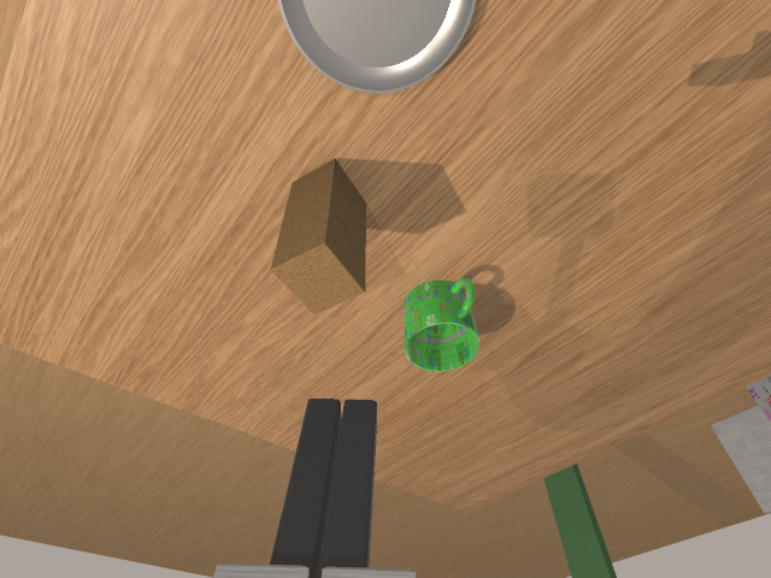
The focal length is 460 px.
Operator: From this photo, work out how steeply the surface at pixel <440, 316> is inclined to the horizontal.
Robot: 90 deg
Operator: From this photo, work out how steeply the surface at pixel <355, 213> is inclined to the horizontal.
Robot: 90 deg
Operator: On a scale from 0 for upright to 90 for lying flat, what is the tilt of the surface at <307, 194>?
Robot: 0 deg
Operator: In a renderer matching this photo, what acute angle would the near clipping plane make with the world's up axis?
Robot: 48 deg
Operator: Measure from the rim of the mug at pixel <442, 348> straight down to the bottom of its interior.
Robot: 7.2 cm
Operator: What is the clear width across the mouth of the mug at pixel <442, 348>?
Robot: 8.3 cm
